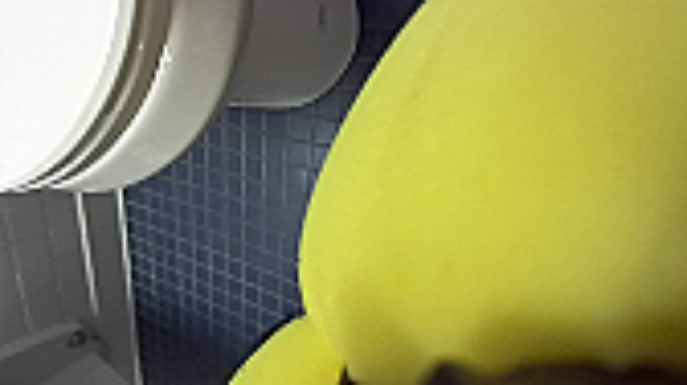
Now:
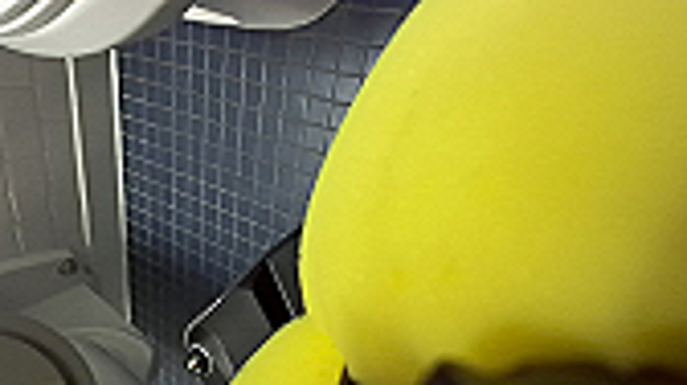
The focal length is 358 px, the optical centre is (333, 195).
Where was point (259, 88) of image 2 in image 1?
[259, 161]
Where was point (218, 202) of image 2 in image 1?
[226, 268]
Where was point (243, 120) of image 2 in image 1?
[245, 191]
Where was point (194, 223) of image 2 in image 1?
[203, 288]
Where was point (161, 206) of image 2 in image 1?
[167, 271]
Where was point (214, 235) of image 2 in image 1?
[223, 300]
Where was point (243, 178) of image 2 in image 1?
[250, 247]
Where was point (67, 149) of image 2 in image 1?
[71, 223]
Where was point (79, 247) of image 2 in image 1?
[87, 317]
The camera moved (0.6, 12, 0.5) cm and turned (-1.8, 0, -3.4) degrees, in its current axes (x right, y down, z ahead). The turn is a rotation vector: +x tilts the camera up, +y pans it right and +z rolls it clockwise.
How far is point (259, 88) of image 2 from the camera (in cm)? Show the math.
Match in image 1: (259, 161)
Lens distortion: small
With the camera's turn undone = (259, 161) rotated by (1.8, 0, 3.4) degrees = (261, 145)
Shift in y = 145 - 88 = 57 px
Pixels from centre = 145 - 195 = -50 px
Depth = (focal length * move down - pixels from centre * move ahead) / shift = (358 * 12 - (-50) * 0.5) / 57 = (4296 - (-25)) / 57 = 4321 / 57 = 75.8 cm
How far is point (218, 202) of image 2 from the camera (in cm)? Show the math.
Match in image 1: (226, 268)
Lens distortion: small
With the camera's turn undone = (226, 268) rotated by (1.8, 0, 3.4) degrees = (223, 250)
Shift in y = 250 - 202 = 48 px
Pixels from centre = 250 - 195 = 55 px
Depth = (focal length * move down - pixels from centre * move ahead) / shift = (358 * 12 - 55 * 0.5) / 48 = (4296 - 27.5) / 48 = 4268.5 / 48 = 88.9 cm
